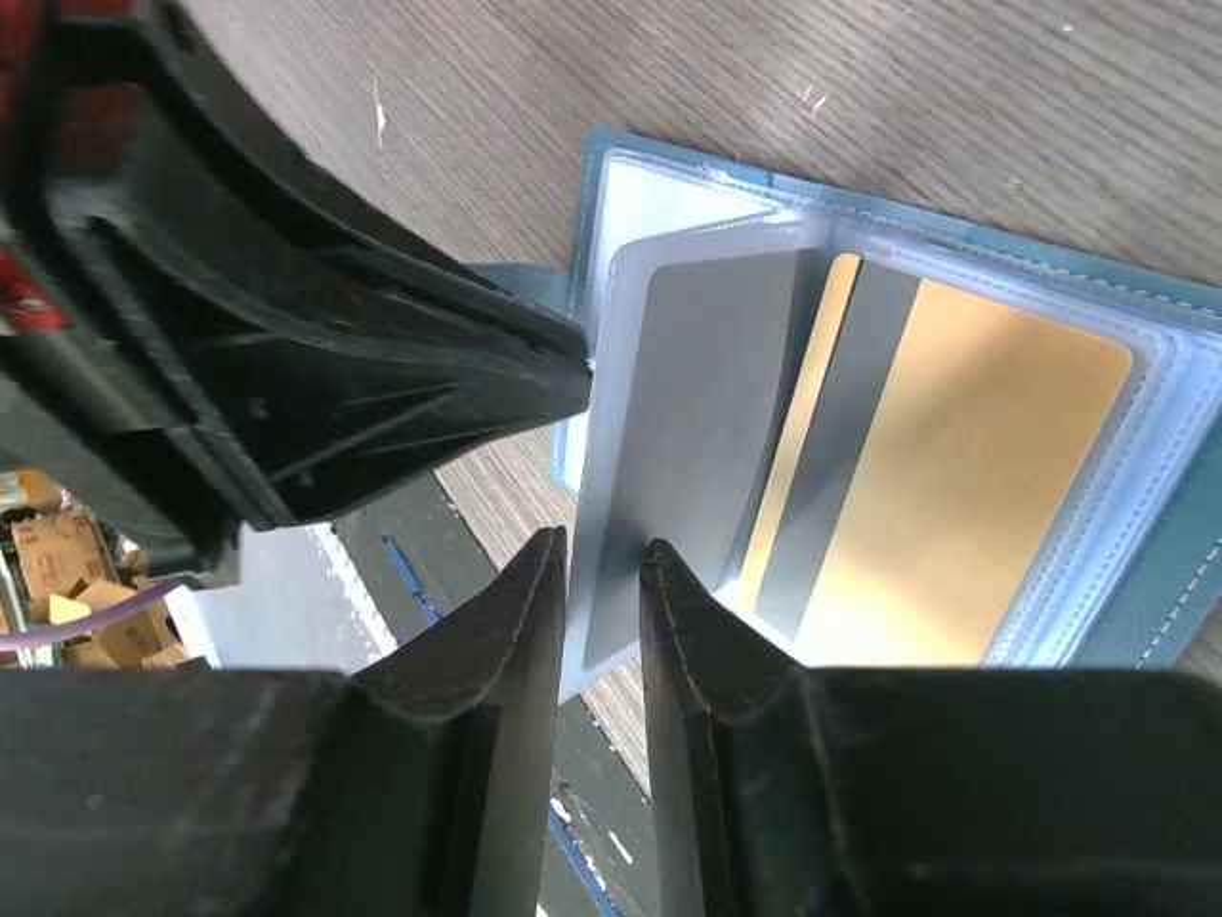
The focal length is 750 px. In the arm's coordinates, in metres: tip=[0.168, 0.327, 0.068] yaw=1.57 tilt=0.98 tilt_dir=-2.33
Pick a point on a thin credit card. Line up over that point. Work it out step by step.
Thin credit card: pixel (948, 411)
Spot straight below the gripper: (757, 494)
Gap right in the picture ≈ 0.049 m
Gap up in the picture ≈ 0.030 m
Picture right, in the arm's axes = (cos(yaw), sin(yaw)) = (cos(1.57), sin(1.57)) = (0.001, 1.000)
Picture up, in the arm's axes = (-sin(yaw), cos(yaw)) = (-1.000, 0.001)
Move = gap right × picture right + gap up × picture up = 0.049 × (0.001, 1.000) + 0.030 × (-1.000, 0.001) = (-0.030, 0.049) m
Goal = tip + move = (0.168, 0.327) + (-0.030, 0.049) = (0.138, 0.376) m
Length of the move = √((-0.030)² + 0.049²) = 0.057 m
Lined up to begin with (within 0.02 m)? 0.057 ≥ 0.02, so no
